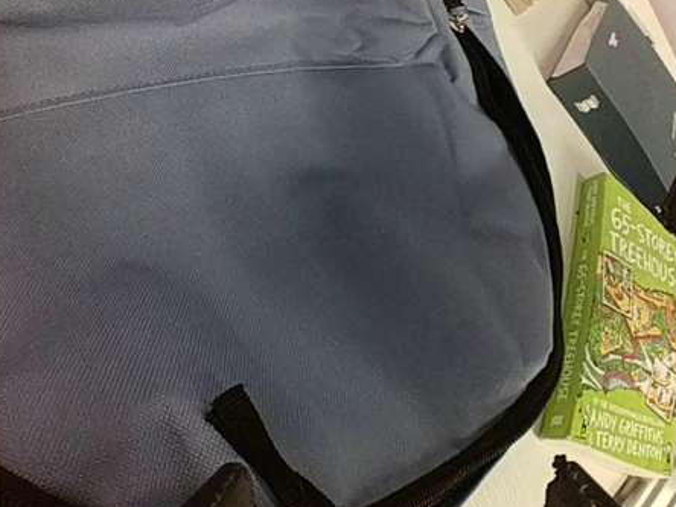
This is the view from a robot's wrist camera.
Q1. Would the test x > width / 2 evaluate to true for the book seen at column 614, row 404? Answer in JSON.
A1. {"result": "yes"}

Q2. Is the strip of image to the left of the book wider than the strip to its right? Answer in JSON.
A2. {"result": "yes"}

